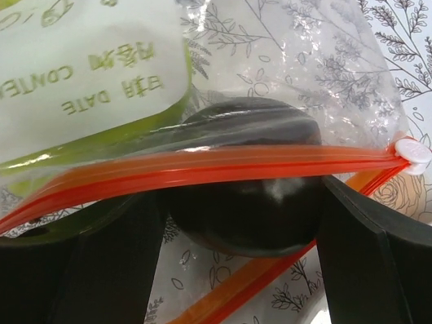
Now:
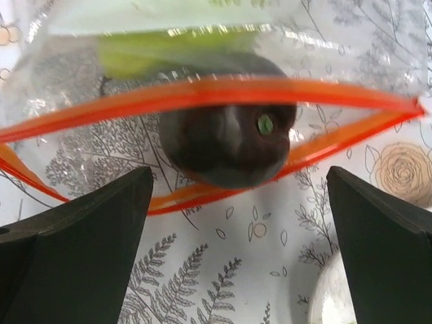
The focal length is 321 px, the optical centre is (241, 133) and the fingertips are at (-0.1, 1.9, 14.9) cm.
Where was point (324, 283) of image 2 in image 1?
out of view
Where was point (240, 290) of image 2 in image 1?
out of view
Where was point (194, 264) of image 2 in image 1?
[150, 315]
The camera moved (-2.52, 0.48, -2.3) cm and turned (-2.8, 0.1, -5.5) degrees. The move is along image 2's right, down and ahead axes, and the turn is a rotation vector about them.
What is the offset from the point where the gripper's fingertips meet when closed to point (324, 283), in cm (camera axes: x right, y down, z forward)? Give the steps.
In image 1: out of view, so can't triangulate
Estimated depth ≈ 16.2 cm
Right of the camera = (x - centre x) · depth / focal length = (324 - 241) · 16.2 / 321 = 4.2 cm
Down from the camera = (y - centre y) · depth / focal length = (283 - 133) · 16.2 / 321 = 7.6 cm
Offset = (right, down, depth) - fingertips = (4.2, 7.6, 16.2) - (-0.1, 1.9, 14.9) = (4.3, 5.7, 1.3) cm
Would closing now pinch that exact spot? no
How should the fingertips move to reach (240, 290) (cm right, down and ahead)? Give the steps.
In image 1: out of view, so can't triangulate
Estimated depth ≈ 17.1 cm
Right of the camera = (x - centre x) · depth / focal length = (240 - 241) · 17.1 / 321 = -0.1 cm
Down from the camera = (y - centre y) · depth / focal length = (290 - 133) · 17.1 / 321 = 8.4 cm
Offset = (right, down, depth) - fingertips = (-0.1, 8.4, 17.1) - (-0.1, 1.9, 14.9) = (0.0, 6.5, 2.2) cm
Would closing now pinch that exact spot? no
